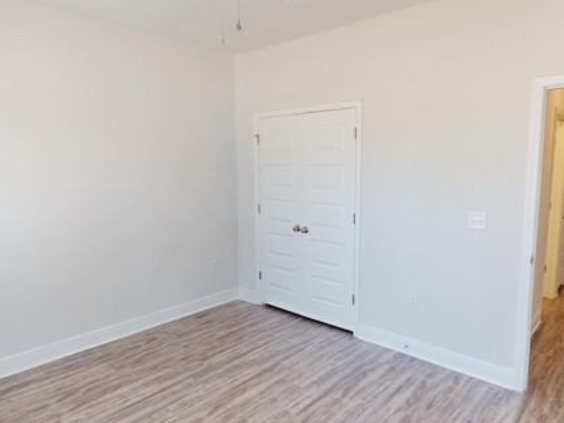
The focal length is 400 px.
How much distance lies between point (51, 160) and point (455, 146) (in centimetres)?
316

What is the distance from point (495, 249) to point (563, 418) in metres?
1.12

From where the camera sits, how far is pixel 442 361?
10.5 ft

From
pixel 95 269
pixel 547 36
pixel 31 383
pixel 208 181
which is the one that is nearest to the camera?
pixel 547 36

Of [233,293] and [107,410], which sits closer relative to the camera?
[107,410]

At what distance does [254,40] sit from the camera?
397 centimetres

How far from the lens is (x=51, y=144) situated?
3.25m

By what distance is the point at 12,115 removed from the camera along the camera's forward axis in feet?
9.97

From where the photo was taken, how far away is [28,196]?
3.15 m

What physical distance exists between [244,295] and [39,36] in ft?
10.5

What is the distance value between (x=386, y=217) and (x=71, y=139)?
2.72 meters

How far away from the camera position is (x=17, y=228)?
3120mm

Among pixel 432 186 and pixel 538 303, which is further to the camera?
pixel 538 303

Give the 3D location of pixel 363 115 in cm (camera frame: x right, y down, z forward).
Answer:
(72, -84, 350)

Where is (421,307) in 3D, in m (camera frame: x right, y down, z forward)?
(1.15, 0.80, 3.31)

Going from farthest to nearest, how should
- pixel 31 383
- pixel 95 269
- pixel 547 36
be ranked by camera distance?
pixel 95 269
pixel 31 383
pixel 547 36

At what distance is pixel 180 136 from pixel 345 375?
8.94 ft

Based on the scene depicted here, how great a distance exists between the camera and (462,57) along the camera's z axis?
2907 mm

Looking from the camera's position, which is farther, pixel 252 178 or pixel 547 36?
pixel 252 178

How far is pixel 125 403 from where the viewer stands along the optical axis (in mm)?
2743

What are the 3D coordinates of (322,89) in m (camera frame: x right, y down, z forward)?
(0.39, -1.15, 3.78)

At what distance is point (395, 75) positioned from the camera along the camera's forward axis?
328 cm

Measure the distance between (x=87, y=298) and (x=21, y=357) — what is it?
619 mm
